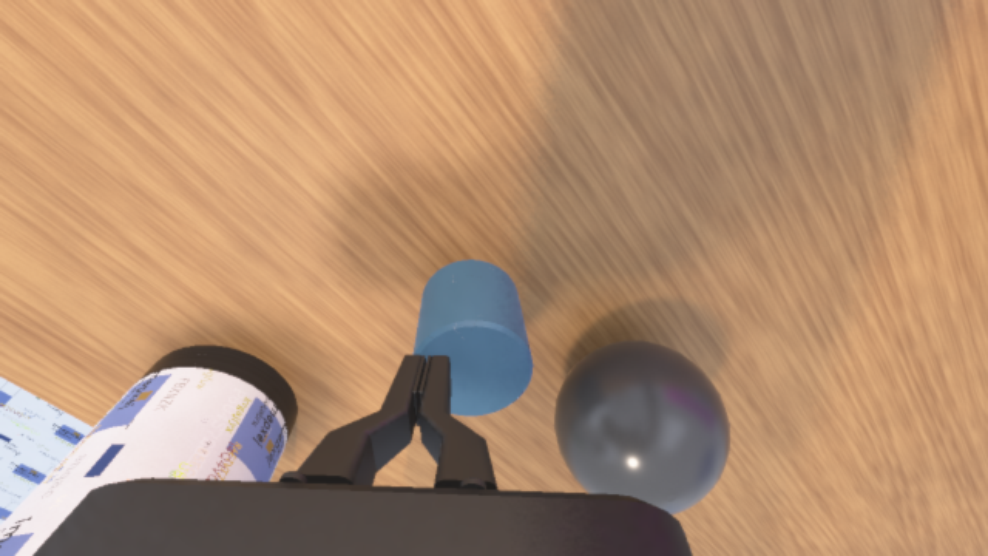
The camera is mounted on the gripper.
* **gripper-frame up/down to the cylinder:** 0.5 centimetres up
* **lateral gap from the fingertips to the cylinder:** 1.4 centimetres to the right
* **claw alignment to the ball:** 6.9 centimetres to the right, 2.7 centimetres down
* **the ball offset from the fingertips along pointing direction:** 0.6 centimetres
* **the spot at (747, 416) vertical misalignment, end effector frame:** 8.6 centimetres down
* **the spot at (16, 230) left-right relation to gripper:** left
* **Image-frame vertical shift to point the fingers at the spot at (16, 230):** up
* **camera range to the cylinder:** 14.0 centimetres
